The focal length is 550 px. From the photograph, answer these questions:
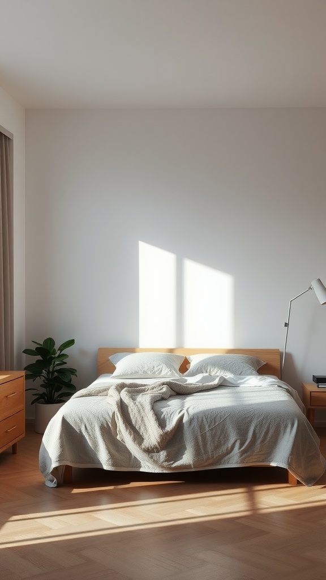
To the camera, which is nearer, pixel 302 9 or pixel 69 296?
pixel 302 9

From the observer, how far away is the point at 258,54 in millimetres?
3889

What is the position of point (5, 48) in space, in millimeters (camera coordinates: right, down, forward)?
(-1100, -1684, 3830)

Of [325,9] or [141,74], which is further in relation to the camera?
[141,74]

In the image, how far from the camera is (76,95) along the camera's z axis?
479 centimetres

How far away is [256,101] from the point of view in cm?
489

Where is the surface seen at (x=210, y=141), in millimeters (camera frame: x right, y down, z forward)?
(437, -1372, 5070)

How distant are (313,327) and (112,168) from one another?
2.36 metres

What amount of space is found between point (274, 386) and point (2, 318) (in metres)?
2.25

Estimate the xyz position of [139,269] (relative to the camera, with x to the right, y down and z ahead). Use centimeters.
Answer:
(-22, -19, 510)

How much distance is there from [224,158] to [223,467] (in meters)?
2.87

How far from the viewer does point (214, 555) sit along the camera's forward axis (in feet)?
7.84

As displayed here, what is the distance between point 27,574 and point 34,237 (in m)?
3.45

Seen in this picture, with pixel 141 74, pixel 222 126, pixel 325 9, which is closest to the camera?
pixel 325 9

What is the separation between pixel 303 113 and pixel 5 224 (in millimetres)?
2847

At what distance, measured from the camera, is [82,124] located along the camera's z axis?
514cm

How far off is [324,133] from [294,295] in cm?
150

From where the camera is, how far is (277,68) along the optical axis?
4.15 metres

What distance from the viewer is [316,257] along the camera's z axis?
5.00 m

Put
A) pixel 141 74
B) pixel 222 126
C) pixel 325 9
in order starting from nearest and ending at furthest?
pixel 325 9, pixel 141 74, pixel 222 126

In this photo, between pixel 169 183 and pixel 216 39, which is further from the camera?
pixel 169 183

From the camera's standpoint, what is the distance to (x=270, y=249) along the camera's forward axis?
5.03 m

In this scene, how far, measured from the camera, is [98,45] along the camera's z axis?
3764 millimetres
